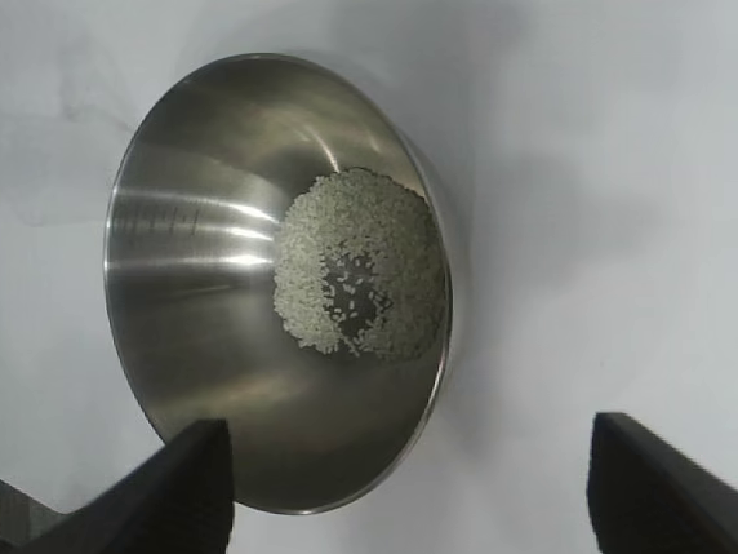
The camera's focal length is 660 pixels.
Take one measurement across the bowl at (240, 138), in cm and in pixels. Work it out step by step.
Physical size ~ 18.1 cm
Edge pixels: (272, 54), (284, 513)
Size in the image = sqrt((284 - 272)**2 + (513 - 54)**2) = 459 px
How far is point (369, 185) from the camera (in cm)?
33.9
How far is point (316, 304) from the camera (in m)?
0.354
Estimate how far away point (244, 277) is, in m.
0.357
